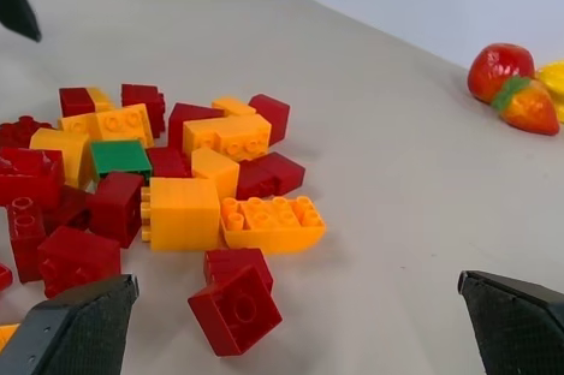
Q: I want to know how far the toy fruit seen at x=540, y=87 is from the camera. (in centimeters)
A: 51.1 cm
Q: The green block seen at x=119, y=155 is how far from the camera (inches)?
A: 11.1 in
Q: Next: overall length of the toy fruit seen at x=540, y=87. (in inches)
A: 3.1 in
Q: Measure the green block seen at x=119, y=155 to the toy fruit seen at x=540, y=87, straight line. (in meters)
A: 0.460 m
